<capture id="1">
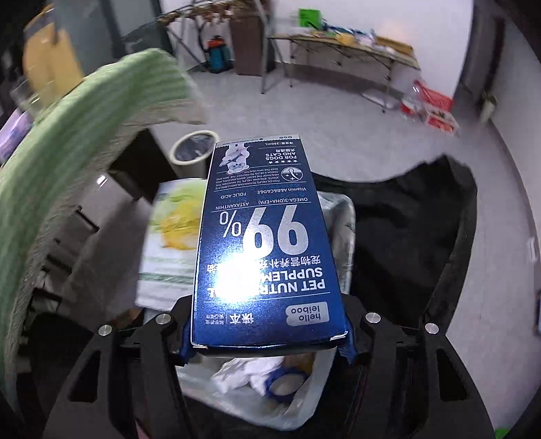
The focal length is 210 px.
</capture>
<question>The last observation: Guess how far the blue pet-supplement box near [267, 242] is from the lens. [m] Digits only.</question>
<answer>0.093</answer>
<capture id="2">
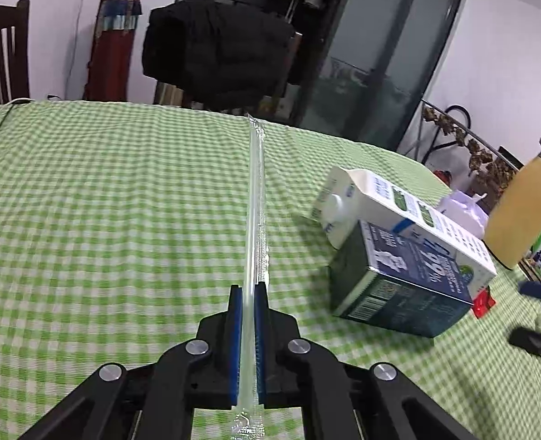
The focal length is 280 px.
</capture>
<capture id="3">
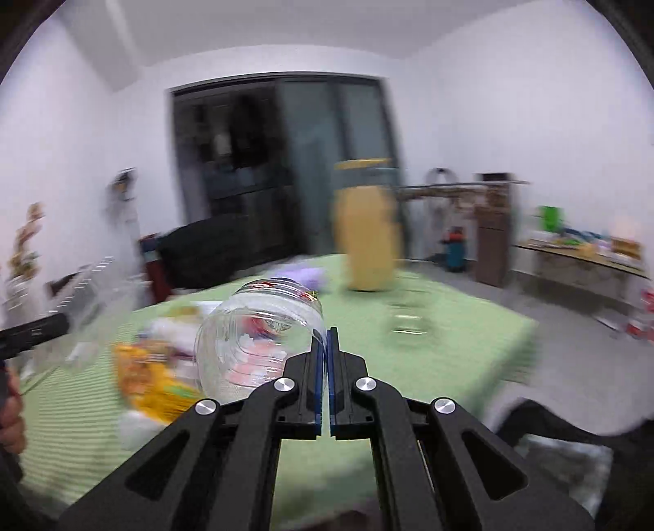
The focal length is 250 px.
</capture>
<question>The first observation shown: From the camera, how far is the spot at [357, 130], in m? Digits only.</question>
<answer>1.190</answer>
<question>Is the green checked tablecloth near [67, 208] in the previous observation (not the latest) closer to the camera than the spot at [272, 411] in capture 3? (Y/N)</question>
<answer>N</answer>
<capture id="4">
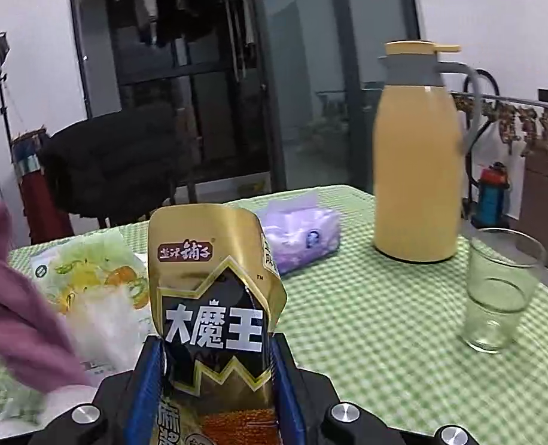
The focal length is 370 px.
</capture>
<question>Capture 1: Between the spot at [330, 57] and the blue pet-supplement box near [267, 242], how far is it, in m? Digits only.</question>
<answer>2.124</answer>
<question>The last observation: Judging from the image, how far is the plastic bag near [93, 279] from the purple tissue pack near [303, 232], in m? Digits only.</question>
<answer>0.283</answer>
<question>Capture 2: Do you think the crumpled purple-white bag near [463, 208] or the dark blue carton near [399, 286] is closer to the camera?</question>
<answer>dark blue carton</answer>
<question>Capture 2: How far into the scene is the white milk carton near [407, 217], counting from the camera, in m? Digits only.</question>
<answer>0.254</answer>
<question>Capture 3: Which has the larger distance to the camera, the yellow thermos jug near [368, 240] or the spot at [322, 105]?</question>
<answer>spot at [322, 105]</answer>
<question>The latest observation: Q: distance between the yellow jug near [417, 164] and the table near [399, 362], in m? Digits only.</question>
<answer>0.265</answer>
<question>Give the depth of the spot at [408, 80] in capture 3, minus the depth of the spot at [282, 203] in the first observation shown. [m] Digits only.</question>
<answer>2.235</answer>
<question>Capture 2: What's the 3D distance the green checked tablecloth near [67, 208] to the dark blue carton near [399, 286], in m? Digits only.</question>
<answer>0.292</answer>
